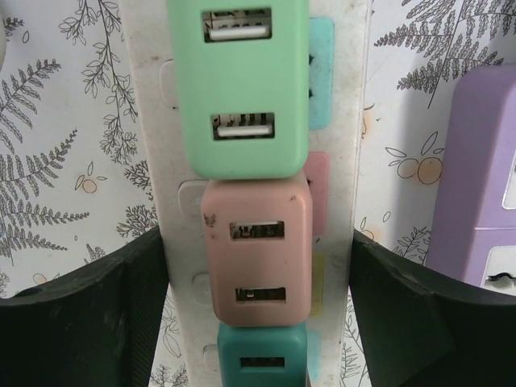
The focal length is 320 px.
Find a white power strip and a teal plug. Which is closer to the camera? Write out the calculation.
White power strip: at (178, 189), depth ≈ 11.6 cm
Teal plug: at (256, 356), depth ≈ 9.3 cm
Compare the depths: 9.3 < 11.6
Closer: teal plug
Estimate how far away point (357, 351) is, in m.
0.189
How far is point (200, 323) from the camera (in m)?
0.138
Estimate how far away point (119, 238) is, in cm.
16.8
